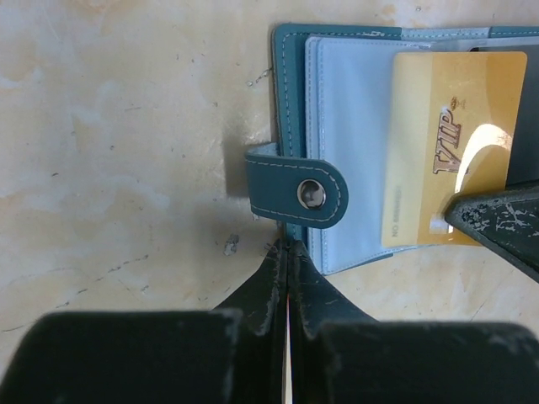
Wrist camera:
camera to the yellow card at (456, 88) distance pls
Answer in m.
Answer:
0.150
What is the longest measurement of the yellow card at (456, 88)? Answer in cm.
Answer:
8.6
